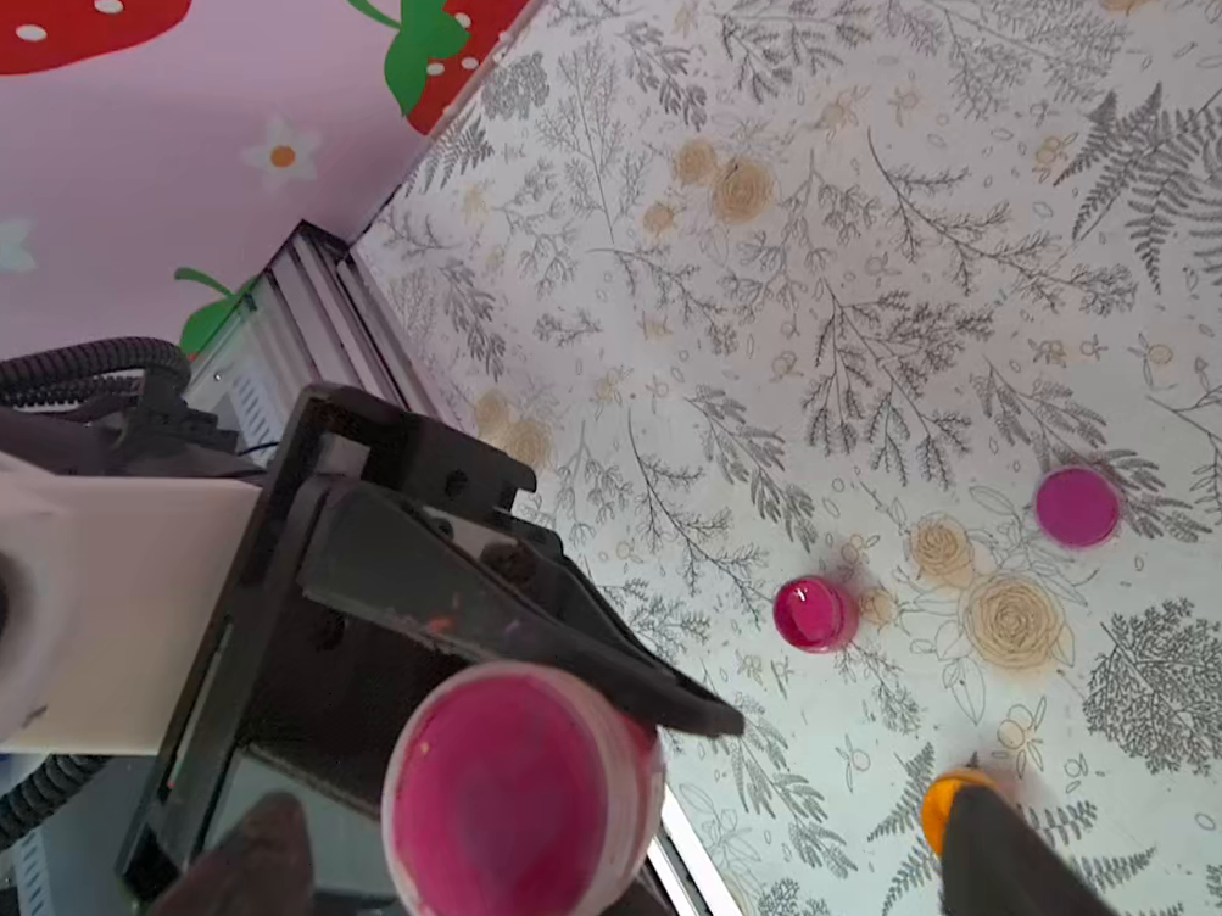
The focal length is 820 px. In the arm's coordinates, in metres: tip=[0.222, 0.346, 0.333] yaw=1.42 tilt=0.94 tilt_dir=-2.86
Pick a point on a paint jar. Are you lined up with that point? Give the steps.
Paint jar: at (524, 791)
Where the gripper would land if lowered straight down: (990, 754)
Gap right in the image: about -0.015 m
Gap up in the image: about 0.005 m (measured in the arm's xy plane; from this camera angle, the point appears below the landing spot)
Image right, in the arm's axes = (cos(yaw), sin(yaw)) = (cos(1.42), sin(1.42)) = (0.150, 0.989)
Image up, in the arm's axes = (-sin(yaw), cos(yaw)) = (-0.989, 0.150)
Move = gap right * image right + gap up * image up = -0.015 * (0.150, 0.989) + 0.005 * (-0.989, 0.150) = (-0.007, -0.014) m
Target = tip + move = (0.222, 0.346) + (-0.007, -0.014) = (0.215, 0.332) m
Length of the move = sqrt((-0.007)^2 + (-0.014)^2) = 0.016 m
Lined up (within 0.02 m)? 0.016 < 0.02, so yes
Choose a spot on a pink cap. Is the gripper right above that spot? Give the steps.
Pink cap: at (1076, 501)
Where the gripper would land if lowered straight down: (990, 754)
Gap right in the image: about 0.049 m
Gap up in the image: about 0.094 m
Image right, in the arm's axes = (cos(yaw), sin(yaw)) = (cos(1.42), sin(1.42)) = (0.150, 0.989)
Image up, in the arm's axes = (-sin(yaw), cos(yaw)) = (-0.989, 0.150)
Move = gap right * image right + gap up * image up = 0.049 * (0.150, 0.989) + 0.094 * (-0.989, 0.150) = (-0.086, 0.063) m
Target = tip + move = (0.222, 0.346) + (-0.086, 0.063) = (0.136, 0.409) m
Length of the move = sqrt((-0.086)^2 + 0.063^2) = 0.107 m
Lined up (within 0.02 m)? 0.107 >= 0.02, so no
